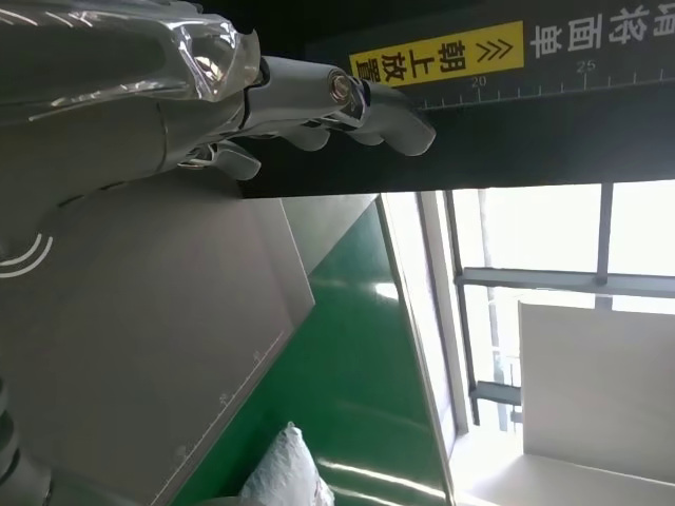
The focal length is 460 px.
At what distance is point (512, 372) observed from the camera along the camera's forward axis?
127.30 inches

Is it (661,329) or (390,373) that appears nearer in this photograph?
(390,373)

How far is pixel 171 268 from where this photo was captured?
29.7 centimetres

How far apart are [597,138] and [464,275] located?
9.242 feet

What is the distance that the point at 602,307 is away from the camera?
243.0cm

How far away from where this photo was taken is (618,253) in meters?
2.439

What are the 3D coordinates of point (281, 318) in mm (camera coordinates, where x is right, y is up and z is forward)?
(-52, -60, 414)

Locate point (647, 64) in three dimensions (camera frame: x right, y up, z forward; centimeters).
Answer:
(13.6, 8.3, 20.7)

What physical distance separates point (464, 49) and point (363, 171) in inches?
3.78

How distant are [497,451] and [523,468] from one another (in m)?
0.217

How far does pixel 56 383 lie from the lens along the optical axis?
0.223 meters

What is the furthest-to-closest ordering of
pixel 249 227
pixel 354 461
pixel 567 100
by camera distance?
pixel 354 461 > pixel 249 227 > pixel 567 100

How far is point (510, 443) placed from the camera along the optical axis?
3169 mm

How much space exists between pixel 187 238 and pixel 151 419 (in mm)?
120

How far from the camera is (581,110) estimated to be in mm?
228

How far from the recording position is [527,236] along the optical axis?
2.675 meters

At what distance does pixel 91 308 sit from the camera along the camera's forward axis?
24.3cm

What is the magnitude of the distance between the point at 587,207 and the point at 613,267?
377 mm

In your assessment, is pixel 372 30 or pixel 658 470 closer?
pixel 372 30

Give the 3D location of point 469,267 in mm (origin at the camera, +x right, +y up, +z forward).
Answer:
(849, -93, 2980)

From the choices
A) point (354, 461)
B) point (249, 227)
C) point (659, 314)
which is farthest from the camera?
point (659, 314)

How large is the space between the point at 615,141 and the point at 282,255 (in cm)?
27.3

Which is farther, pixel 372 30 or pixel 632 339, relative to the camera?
pixel 632 339
